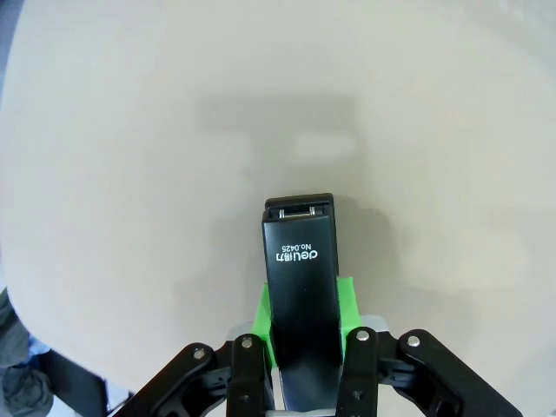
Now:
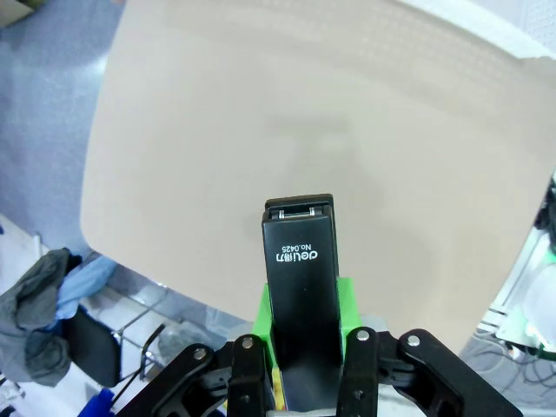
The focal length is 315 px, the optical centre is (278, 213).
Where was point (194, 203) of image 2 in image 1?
[183, 291]
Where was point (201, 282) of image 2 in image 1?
hidden
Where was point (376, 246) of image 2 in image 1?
[503, 333]
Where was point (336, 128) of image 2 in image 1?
[478, 140]
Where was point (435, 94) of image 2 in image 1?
out of view
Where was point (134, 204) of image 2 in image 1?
[74, 284]
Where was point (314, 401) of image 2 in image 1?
moved
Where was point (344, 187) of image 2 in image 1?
[479, 251]
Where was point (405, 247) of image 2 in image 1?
[535, 326]
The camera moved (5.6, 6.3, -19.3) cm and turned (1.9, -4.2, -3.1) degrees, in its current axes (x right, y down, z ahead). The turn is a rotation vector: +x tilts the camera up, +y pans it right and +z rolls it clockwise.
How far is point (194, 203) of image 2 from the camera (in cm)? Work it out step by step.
Same point in image 1: (183, 291)
Lens distortion: small
Corrected for the turn = (183, 291) rotated by (-1.9, 4.2, 3.1) degrees = (203, 296)
Shift in y = 296 - 203 = 93 px
Pixels from centre = 296 - 213 = 83 px
Depth = (focal length × move down - pixels from centre × move ahead) / shift = (315 × 6.3 - 83 × (-19.3)) / 93 = (1984.5 - (-1601.9)) / 93 = 3586.4 / 93 = 38.6 cm
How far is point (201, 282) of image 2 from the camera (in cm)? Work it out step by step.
Same point in image 1: hidden, so can't triangulate
Depth ≈ 40.8 cm
